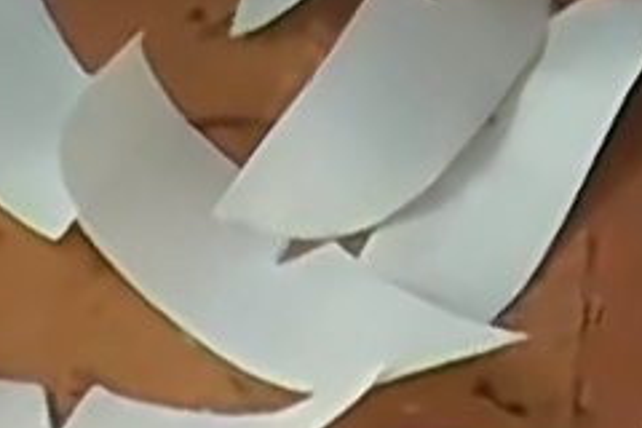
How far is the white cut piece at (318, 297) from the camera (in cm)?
50.7
